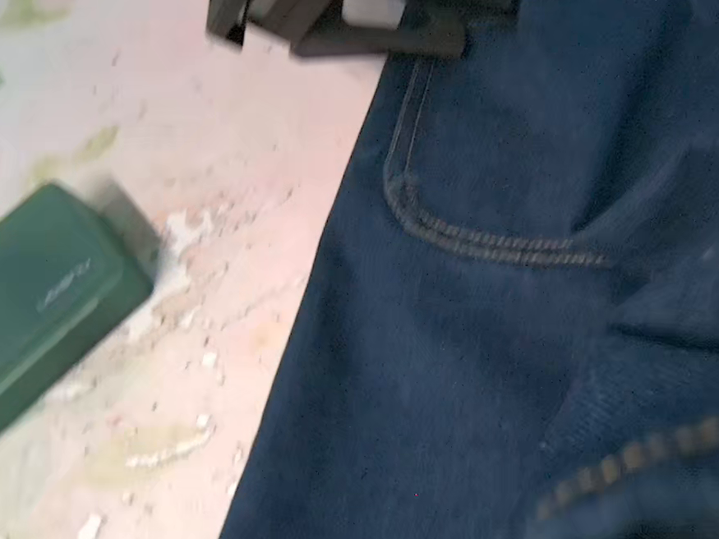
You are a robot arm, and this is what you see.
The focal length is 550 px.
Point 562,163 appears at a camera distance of 221mm.
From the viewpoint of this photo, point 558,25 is 234mm away.
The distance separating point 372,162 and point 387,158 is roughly 7mm.
